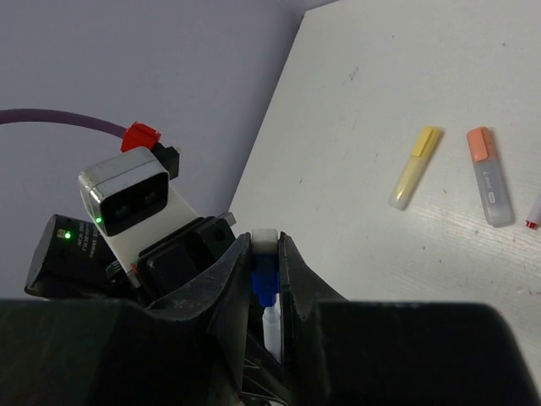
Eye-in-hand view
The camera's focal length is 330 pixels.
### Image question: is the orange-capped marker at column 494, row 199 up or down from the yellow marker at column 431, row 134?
Down.

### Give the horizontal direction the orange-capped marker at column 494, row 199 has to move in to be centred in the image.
Left.

